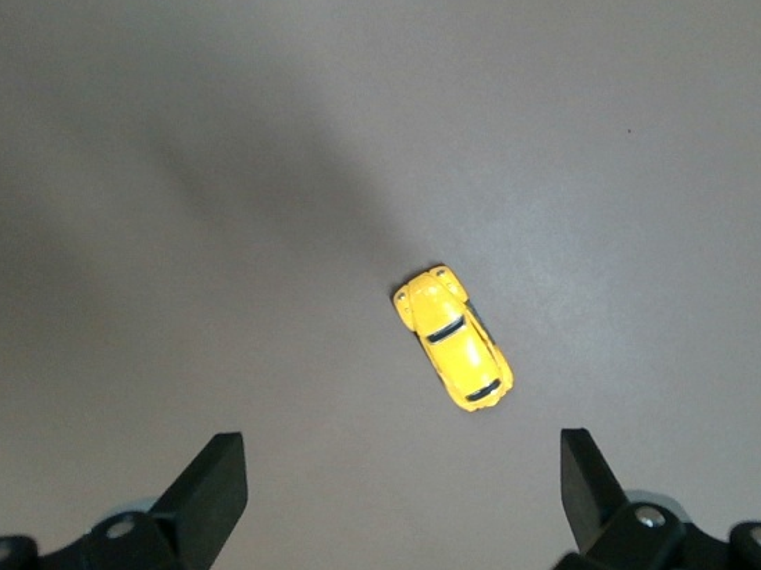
Prompt: Estimate how far from the lens the car is. No need to be exact.
Response: 35 cm

Prompt: Would you mind estimating how wide the car is? No need to be exact.
Response: 4 cm

Prompt: how long is the car
No need to be exact.
Response: 10 cm

